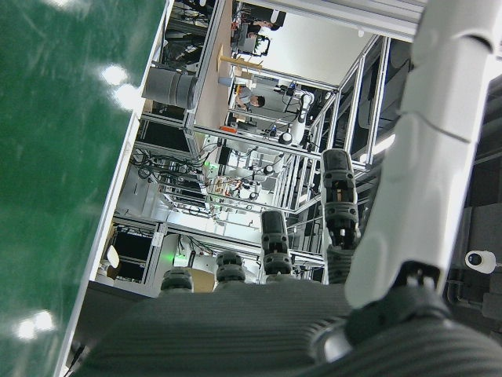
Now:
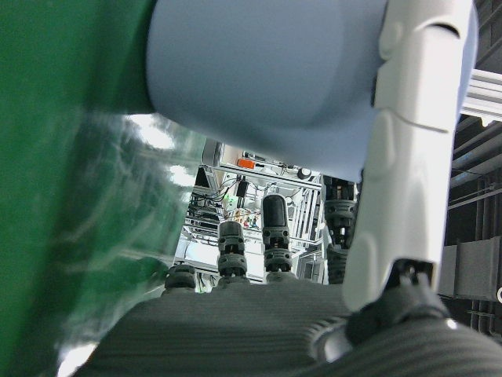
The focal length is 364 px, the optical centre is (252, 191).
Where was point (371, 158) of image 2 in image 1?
moved
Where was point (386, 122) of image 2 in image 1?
moved
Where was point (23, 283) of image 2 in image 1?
out of view
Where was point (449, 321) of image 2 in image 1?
on the gripper
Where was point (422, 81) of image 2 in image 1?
moved
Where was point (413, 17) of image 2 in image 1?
moved
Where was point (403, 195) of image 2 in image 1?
moved
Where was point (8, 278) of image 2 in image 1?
out of view
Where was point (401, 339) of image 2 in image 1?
on the gripper
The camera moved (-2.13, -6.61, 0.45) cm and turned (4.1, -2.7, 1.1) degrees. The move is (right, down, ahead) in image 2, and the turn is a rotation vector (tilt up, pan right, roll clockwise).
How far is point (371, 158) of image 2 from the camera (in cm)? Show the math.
In image 1: it moved, so can't triangulate
Depth by eye ≈ 7.9 cm
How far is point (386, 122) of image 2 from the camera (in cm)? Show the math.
In image 1: it moved, so can't triangulate
Depth by eye ≈ 7.7 cm
